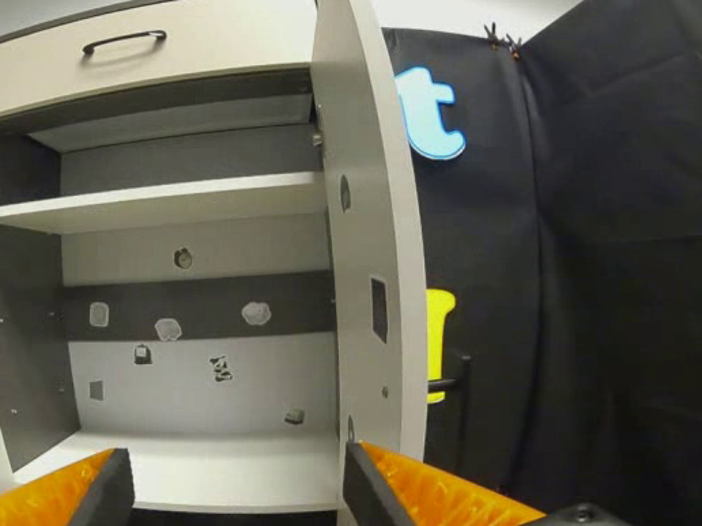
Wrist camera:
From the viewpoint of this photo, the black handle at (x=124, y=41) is 0.45 meters away.
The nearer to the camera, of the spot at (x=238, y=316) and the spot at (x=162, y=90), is the spot at (x=162, y=90).
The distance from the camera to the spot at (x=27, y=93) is 0.42 meters.
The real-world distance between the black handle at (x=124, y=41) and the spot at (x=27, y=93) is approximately 0.16 meters.
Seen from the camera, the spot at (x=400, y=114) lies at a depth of 0.23 meters.
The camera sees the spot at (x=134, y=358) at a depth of 0.74 meters.
